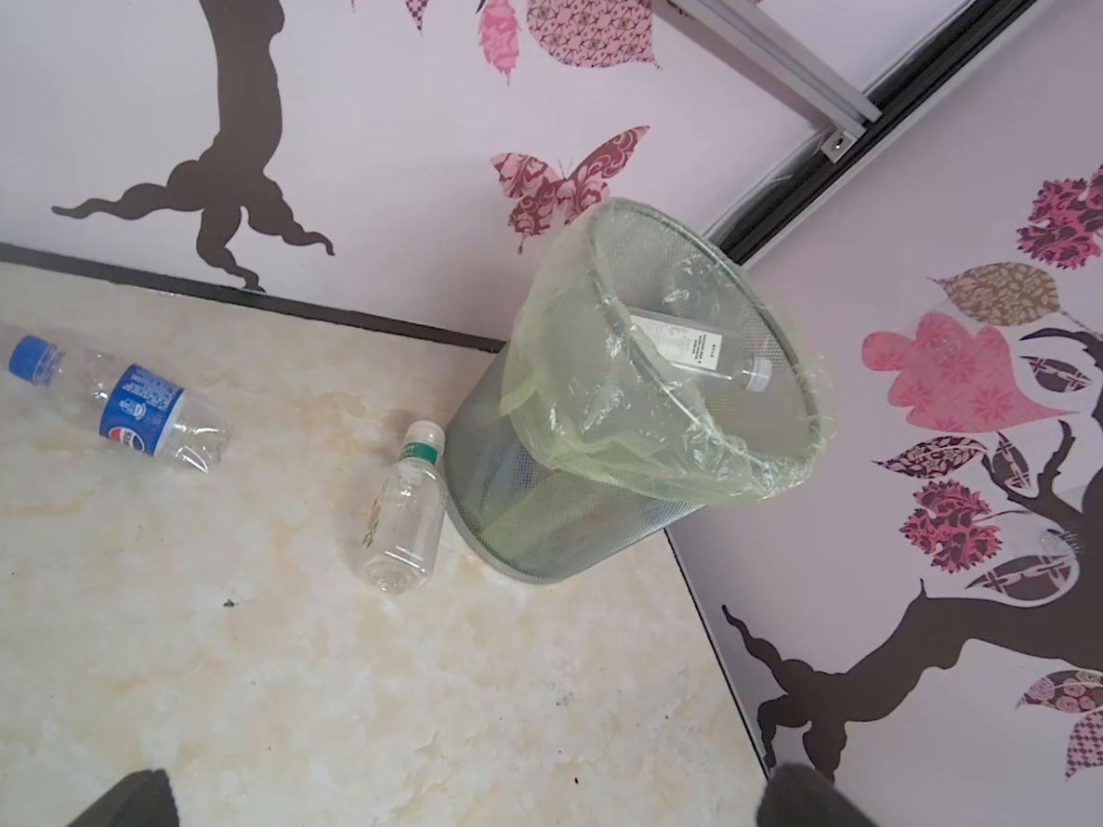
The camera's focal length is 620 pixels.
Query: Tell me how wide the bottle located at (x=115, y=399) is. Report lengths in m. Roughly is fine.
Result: about 0.05 m
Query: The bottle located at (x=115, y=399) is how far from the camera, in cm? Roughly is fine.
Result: about 46 cm
